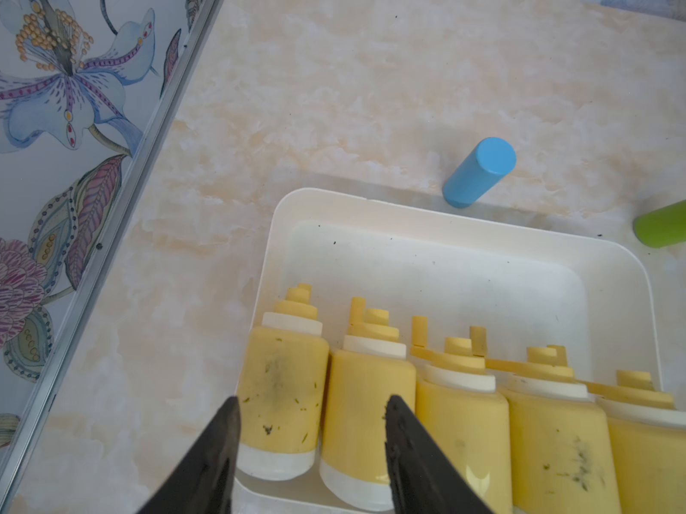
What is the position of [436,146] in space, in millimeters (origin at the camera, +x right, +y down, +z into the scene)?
(87, -100, 283)

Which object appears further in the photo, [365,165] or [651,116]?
[651,116]

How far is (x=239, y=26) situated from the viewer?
296 millimetres

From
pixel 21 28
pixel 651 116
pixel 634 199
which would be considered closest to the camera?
pixel 21 28

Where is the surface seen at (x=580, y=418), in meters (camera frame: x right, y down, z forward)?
(0.114, 0.073, 0.153)

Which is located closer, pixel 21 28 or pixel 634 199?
pixel 21 28

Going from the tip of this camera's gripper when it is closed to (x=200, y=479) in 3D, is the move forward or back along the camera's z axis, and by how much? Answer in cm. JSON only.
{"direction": "back", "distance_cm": 3.4}

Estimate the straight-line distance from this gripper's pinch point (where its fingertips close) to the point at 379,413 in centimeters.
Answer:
5.7

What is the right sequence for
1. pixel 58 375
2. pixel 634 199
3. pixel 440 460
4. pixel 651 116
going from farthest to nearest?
pixel 651 116
pixel 634 199
pixel 58 375
pixel 440 460

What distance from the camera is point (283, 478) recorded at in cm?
13.3

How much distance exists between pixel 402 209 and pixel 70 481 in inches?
11.76

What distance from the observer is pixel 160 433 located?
0.201 m

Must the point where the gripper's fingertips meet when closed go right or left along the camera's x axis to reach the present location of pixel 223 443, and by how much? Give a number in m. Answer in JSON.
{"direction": "left", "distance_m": 0.023}

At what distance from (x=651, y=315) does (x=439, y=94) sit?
23.7 cm

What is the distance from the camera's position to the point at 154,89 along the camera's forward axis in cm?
30.8

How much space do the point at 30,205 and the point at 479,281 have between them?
0.368 metres

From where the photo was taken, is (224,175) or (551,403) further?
(224,175)

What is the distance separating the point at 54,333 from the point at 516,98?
1.631 feet

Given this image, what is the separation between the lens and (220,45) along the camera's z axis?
28.7cm

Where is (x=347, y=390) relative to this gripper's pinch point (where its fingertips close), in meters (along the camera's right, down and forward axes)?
(0.011, 0.014, 0.051)

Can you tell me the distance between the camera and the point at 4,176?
0.183 meters

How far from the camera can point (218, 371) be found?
0.214 m

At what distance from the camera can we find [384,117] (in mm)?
285

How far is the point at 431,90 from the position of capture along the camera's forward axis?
29.8 centimetres

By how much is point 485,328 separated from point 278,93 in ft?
0.881

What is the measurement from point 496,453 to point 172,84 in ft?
1.453

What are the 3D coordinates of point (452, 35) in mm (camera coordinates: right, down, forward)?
(116, -224, 319)
